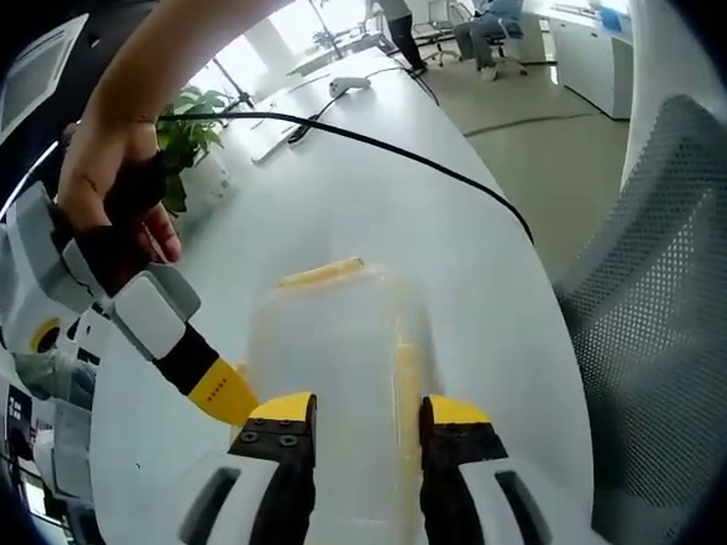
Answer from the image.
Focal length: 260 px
Depth of point x=434, y=191 from the viewer? -> Approx. 10.6 inches.
Estimate the real-world distance between point x=442, y=190 and point x=434, y=191. -> Approx. 0.3 inches.
What is the distance between the camera and point x=422, y=302? -> Approx. 8.2 inches.
How far does the camera sit from point x=442, y=190? -> Approx. 10.5 inches.
Can you tell how far point x=167, y=374 is from the camera? -> Approx. 3.2 inches.
Let me know the depth of point x=176, y=208. -> Approx. 16.8 inches.
What's the distance from my viewpoint to point x=188, y=134? -> Approx. 15.7 inches.
please estimate depth for point x=326, y=159 -> Approx. 16.5 inches.
